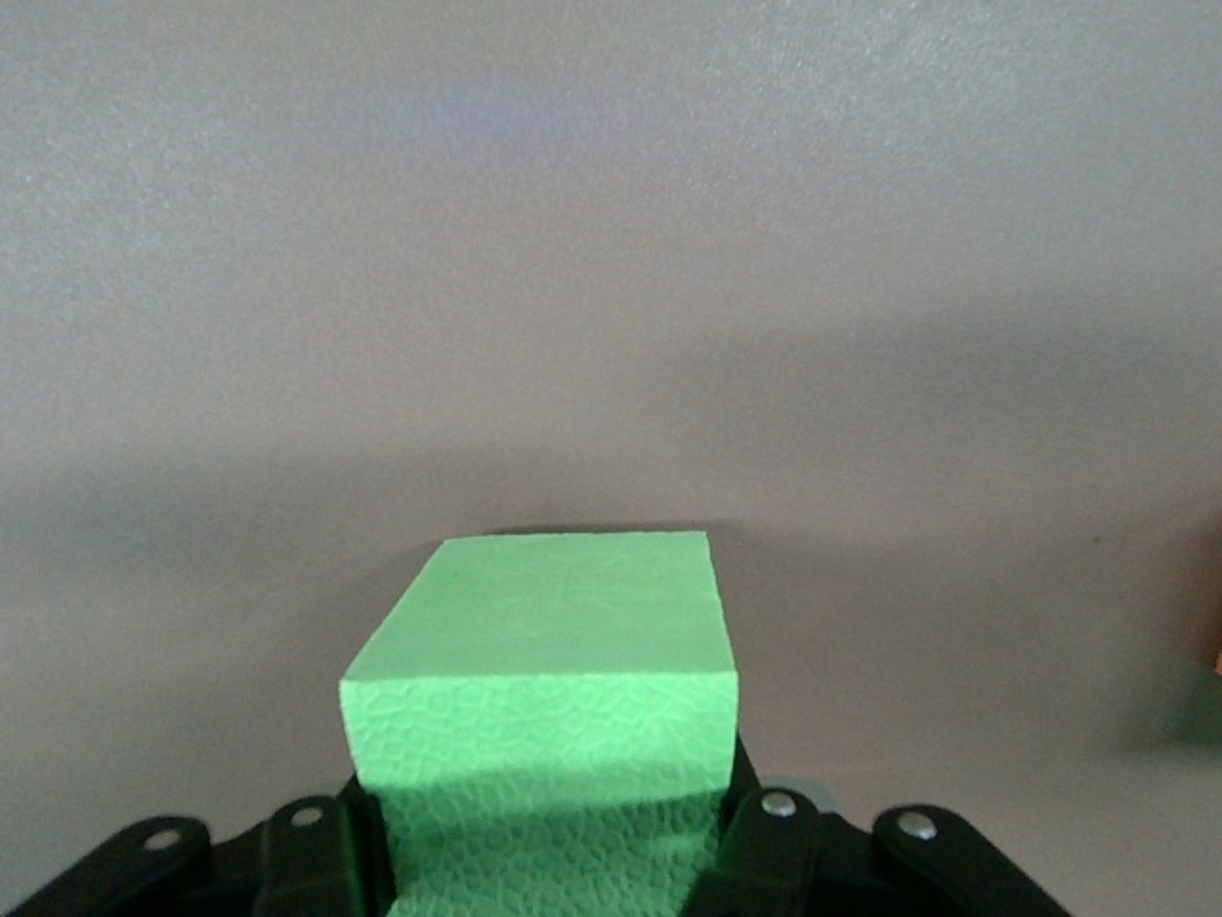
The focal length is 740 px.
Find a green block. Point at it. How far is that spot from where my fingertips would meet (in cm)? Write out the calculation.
Where the fingertips would meet: at (567, 730), depth: about 16.4 cm
Green block: at (541, 702), depth: about 10.9 cm
Forward = object depth - fingertip depth = 10.9 - 16.4 = -5.5 cm
Right of the fingertips: about 0.0 cm
Down from the fingertips: about -2.4 cm
Straight-line distance = sqrt(forward^2 + right^2 + down^2) = sqrt((-5.5)^2 + 0.0^2 + (-2.4)^2) = 6.0 cm
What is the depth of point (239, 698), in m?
0.18
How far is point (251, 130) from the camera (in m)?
0.15
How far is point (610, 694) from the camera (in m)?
0.11
